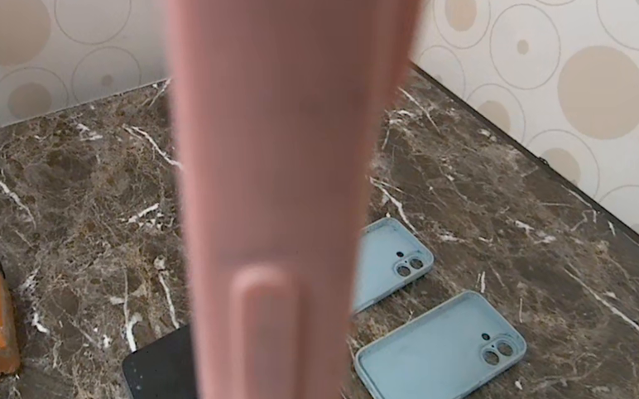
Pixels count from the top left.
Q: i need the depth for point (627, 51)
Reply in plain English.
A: 0.63m or so.
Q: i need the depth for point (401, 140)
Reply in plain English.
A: 0.74m or so.
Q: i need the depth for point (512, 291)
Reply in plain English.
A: 0.59m or so.
